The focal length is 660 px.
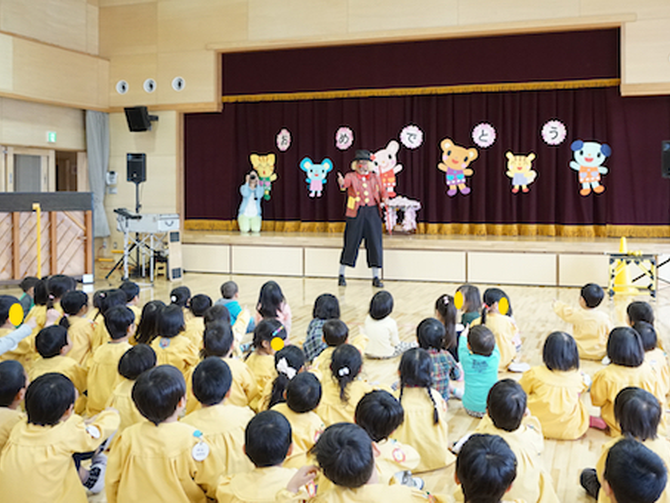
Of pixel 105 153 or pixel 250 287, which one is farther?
pixel 105 153

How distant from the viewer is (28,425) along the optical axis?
2.20 metres

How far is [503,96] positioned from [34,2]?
6740 mm

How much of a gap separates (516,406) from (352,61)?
7.99 m

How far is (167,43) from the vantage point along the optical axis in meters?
10.1

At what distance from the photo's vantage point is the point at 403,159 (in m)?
9.72

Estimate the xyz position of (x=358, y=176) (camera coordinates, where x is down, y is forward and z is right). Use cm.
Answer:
(-88, 768, 28)

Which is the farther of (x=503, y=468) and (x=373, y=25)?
(x=373, y=25)

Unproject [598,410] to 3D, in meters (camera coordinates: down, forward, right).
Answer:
(0.84, 3.40, 1.39)

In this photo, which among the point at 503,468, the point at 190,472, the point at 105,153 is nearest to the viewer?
the point at 503,468

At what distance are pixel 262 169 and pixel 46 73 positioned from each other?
129 inches

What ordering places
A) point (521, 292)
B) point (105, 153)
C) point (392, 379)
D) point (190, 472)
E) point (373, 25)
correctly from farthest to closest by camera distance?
1. point (105, 153)
2. point (373, 25)
3. point (521, 292)
4. point (392, 379)
5. point (190, 472)

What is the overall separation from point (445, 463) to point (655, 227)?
273 inches

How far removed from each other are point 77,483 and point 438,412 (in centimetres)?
135

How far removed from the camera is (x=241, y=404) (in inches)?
117

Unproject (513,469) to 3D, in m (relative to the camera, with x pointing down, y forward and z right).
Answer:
(0.56, 1.65, 0.46)

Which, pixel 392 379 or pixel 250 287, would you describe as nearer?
pixel 392 379

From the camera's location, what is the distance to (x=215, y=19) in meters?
9.81

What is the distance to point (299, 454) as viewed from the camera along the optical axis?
7.47ft

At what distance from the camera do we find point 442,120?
9.46m

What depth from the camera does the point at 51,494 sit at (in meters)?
2.17

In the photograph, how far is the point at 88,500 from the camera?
2.39 metres

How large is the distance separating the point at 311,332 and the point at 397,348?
0.89 meters
